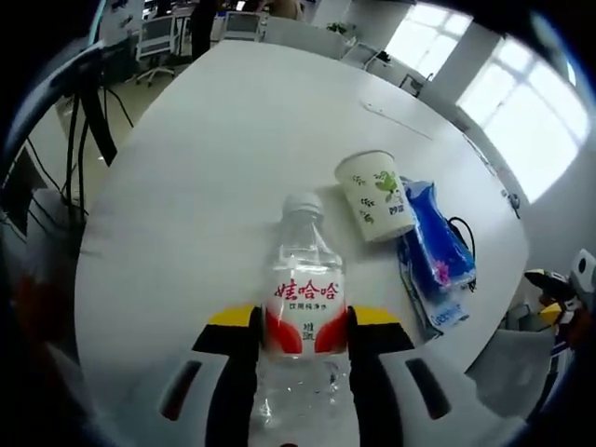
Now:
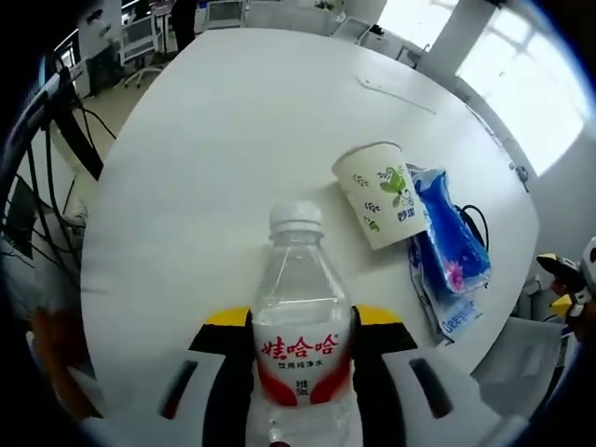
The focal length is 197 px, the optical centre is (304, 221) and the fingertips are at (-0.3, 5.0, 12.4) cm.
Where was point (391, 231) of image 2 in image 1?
[383, 223]
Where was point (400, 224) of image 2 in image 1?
[391, 217]
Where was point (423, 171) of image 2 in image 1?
[413, 182]
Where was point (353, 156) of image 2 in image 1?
[353, 160]
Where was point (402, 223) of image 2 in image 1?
[393, 217]
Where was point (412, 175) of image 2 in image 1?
[403, 184]
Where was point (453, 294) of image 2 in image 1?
[441, 287]
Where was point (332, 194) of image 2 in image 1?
[333, 195]
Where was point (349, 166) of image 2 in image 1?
[349, 168]
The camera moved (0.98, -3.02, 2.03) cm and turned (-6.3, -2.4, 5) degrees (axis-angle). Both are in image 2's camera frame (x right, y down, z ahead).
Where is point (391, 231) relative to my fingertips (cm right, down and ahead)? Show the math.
In image 1: (383, 223)
Lens distortion: small
With the camera's turn undone = (383, 223) rotated by (6.3, 2.4, -5) degrees = (392, 194)
Disparity in y = 194 - 231 = -37 px
Pixels from centre = 194 - 221 = -27 px
Depth = (focal length × move down - pixels from centre × move ahead) / disparity = (197 × (-3.02) - (-27) × 2.03) / (-37) = (-594.94 - (-54.81)) / (-37) = -540.13 / (-37) = 14.6 cm
Right of the camera ≈ 7.0 cm
Down from the camera ≈ 0.8 cm
From the fingertips = (right, down, depth) - fingertips = (7.0, 0.8, 14.6) - (-0.3, 5.0, 12.4) = (7.3, -4.2, 2.2) cm
Between the fingers? no
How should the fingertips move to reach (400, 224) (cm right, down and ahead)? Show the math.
In image 1: (391, 217)
Lens distortion: small
With the camera's turn undone = (391, 217) rotated by (6.3, 2.4, -5) degrees = (400, 187)
Disparity in y = 187 - 224 = -37 px
Pixels from centre = 187 - 221 = -34 px
Depth = (focal length × move down - pixels from centre × move ahead) / disparity = (197 × (-3.02) - (-34) × 2.03) / (-37) = (-594.94 - (-69.02)) / (-37) = -525.92 / (-37) = 14.2 cm
Right of the camera ≈ 7.6 cm
Down from the camera ≈ 0.2 cm
From the fingertips = (right, down, depth) - fingertips = (7.6, 0.2, 14.2) - (-0.3, 5.0, 12.4) = (7.9, -4.8, 1.8) cm
Between the fingers? no
